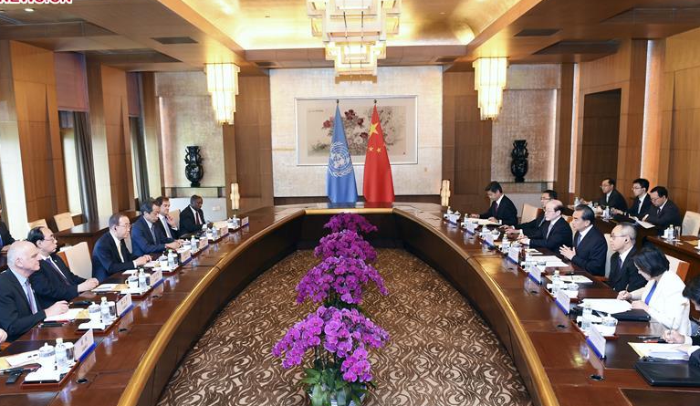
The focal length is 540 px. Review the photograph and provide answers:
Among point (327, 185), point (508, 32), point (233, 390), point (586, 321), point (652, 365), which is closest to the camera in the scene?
point (652, 365)

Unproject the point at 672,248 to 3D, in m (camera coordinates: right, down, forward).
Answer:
(3.44, 0.49, 5.89)

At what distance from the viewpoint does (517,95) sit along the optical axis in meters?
11.9

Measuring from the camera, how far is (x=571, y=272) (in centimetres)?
447

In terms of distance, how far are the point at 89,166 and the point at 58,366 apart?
27.5 feet

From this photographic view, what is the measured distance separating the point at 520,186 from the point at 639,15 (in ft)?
17.3

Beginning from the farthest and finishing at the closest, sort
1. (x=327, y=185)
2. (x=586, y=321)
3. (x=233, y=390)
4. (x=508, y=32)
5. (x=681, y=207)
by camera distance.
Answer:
(x=327, y=185)
(x=681, y=207)
(x=508, y=32)
(x=233, y=390)
(x=586, y=321)

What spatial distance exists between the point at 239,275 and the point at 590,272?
357 cm

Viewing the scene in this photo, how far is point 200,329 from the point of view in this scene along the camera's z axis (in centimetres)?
468

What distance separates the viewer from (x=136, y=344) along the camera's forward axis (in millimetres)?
3056

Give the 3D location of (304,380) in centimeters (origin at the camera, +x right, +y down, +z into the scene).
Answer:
(-26, 101, 307)

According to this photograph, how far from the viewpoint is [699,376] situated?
8.32 ft

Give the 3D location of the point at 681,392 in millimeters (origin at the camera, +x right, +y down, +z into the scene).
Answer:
(1473, 845, 2439)

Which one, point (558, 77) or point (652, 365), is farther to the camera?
point (558, 77)

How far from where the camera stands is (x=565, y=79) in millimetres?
11506

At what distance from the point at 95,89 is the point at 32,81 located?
2.14 meters

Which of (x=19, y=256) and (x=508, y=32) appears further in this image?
(x=508, y=32)

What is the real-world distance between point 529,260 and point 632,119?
19.3 feet

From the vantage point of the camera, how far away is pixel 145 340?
123 inches

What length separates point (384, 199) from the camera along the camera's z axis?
32.8ft

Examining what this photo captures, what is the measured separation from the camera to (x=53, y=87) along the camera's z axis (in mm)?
8447

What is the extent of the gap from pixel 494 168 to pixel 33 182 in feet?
29.3

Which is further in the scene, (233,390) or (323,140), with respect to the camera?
(323,140)
